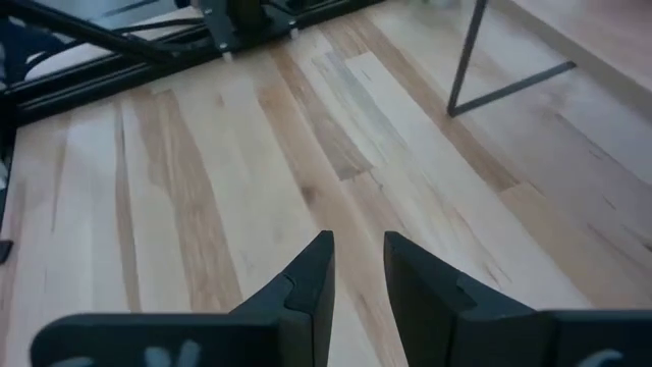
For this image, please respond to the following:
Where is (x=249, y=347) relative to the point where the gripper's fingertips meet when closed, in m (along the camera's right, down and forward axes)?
(-0.019, 0.000, -0.072)

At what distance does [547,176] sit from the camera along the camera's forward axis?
0.333 meters

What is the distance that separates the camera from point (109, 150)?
1.361 feet

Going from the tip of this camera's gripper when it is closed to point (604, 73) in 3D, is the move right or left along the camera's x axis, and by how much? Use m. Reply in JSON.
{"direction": "right", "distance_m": 0.169}

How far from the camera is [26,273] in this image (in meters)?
0.331

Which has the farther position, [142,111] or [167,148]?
[142,111]

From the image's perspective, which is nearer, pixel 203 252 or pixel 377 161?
pixel 203 252

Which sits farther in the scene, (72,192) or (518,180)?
(72,192)

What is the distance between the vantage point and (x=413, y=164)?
0.358 metres

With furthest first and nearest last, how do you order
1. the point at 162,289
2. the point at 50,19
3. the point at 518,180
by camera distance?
1. the point at 50,19
2. the point at 518,180
3. the point at 162,289

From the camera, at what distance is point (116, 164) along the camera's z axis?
40.1 centimetres

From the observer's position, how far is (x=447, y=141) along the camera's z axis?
14.57 inches

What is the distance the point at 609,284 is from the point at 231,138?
402 millimetres

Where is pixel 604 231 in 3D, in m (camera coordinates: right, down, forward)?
(0.252, 0.042, 0.297)

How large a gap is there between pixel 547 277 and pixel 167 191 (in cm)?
38.6

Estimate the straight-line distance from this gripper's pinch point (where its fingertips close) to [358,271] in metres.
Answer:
0.201

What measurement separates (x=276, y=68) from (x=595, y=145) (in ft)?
1.299

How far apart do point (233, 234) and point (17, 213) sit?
262 mm

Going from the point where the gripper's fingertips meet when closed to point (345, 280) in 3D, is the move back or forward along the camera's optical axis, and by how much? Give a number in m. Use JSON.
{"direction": "forward", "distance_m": 0.188}

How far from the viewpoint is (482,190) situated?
0.332m

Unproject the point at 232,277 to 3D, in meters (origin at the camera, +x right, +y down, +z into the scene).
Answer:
(-0.087, 0.086, 0.309)

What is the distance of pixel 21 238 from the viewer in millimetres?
355

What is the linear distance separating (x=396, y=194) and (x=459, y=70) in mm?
144

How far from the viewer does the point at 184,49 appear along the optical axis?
1.561 ft

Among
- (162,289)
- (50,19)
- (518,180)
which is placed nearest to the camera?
(162,289)

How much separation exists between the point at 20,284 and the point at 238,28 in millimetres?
405

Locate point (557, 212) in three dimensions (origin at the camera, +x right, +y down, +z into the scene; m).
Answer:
(0.219, 0.026, 0.311)
